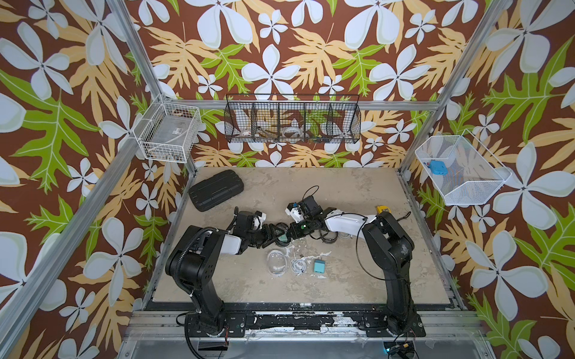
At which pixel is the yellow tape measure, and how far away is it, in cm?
(381, 208), 104.9 cm
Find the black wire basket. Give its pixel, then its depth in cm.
(254, 118), 98.5 cm
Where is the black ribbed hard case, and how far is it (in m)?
(226, 184), 1.080 m
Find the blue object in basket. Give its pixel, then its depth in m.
(437, 167), 0.872 m
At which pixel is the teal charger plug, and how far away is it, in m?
(319, 266), 0.873 m
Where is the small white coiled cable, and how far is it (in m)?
(299, 266), 0.891 m
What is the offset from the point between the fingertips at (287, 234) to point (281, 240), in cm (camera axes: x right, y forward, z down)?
-2.2, -3.3, 1.6
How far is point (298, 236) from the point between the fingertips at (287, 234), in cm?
10.9
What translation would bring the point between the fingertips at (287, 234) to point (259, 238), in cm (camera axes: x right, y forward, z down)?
-10.7, -10.9, -0.7
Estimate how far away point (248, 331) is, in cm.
74.7
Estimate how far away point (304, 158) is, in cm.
122.2
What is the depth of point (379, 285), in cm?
84.7
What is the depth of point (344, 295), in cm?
82.5
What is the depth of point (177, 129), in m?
0.883
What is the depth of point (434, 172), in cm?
86.1
